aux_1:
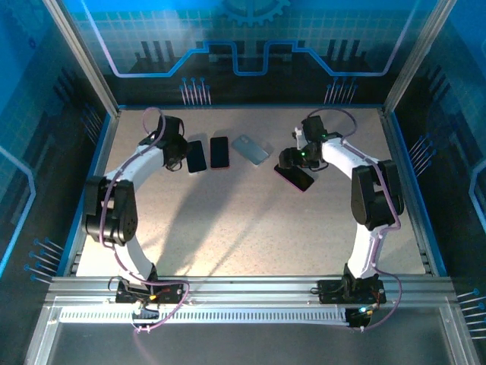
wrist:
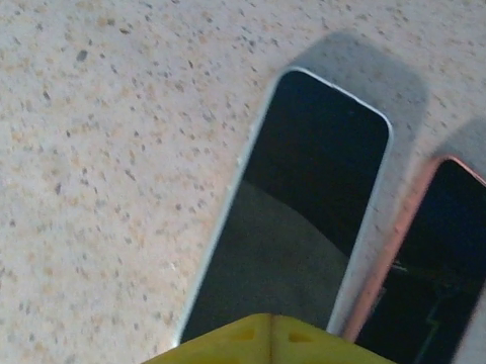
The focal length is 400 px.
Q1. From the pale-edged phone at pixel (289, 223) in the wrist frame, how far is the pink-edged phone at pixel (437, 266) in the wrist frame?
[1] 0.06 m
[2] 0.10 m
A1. [2]

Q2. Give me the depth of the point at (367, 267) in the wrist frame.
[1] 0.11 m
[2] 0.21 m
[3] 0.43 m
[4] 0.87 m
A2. [2]

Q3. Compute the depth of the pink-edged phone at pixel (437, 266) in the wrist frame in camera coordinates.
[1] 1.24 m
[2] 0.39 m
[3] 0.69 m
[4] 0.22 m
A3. [4]

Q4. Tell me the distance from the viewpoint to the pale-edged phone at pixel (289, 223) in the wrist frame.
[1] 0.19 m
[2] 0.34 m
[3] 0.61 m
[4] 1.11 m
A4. [1]

